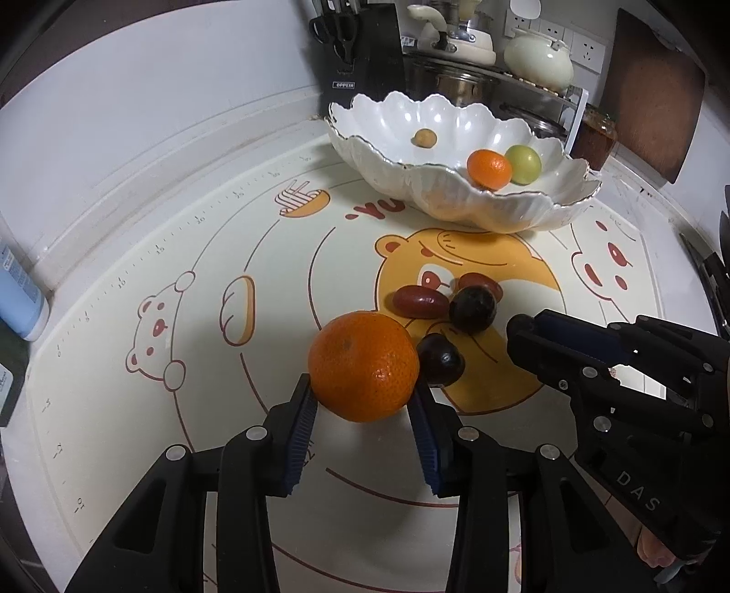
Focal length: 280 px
The distance separating the point at (225, 415) and the large orange located at (364, 366) is roughly 90 mm.
As for the bear-print mat located at (183, 256) and the large orange located at (364, 366), the farther away is the bear-print mat.
The estimated distance from the bear-print mat located at (183, 256) to the point at (524, 384) is 270 mm.
A straight line from the point at (354, 419) to the point at (477, 270) would be 147 mm long.
